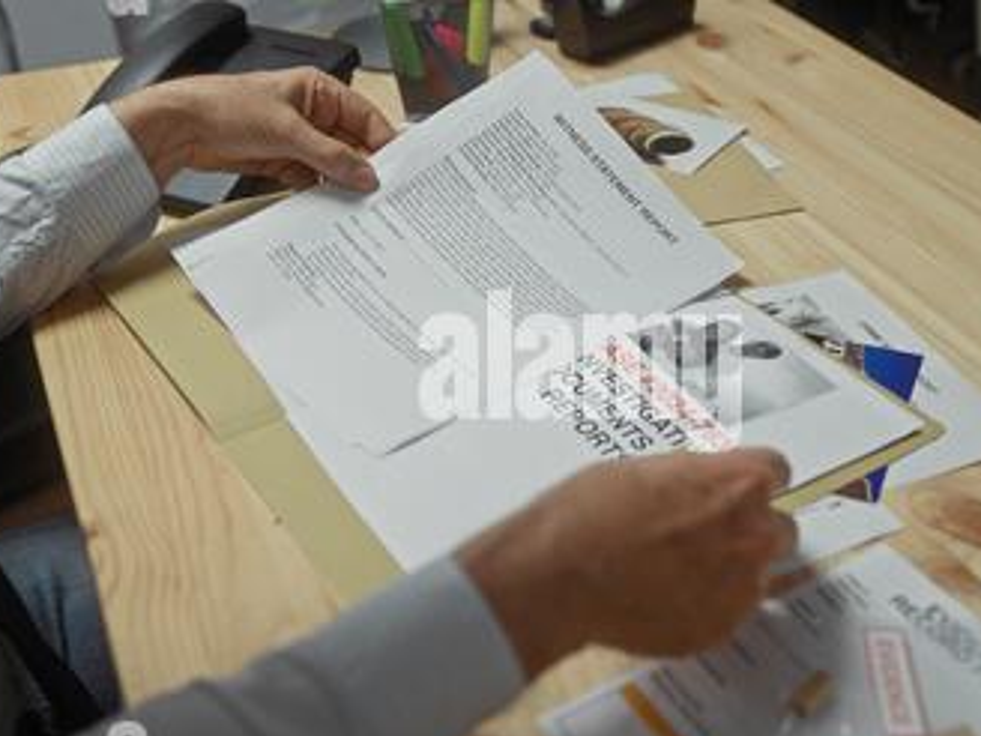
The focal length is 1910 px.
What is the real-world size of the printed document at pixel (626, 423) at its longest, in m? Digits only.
0.279
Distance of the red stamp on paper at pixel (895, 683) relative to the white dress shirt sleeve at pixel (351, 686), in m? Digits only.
0.233
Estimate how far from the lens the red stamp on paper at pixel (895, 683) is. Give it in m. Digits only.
0.825
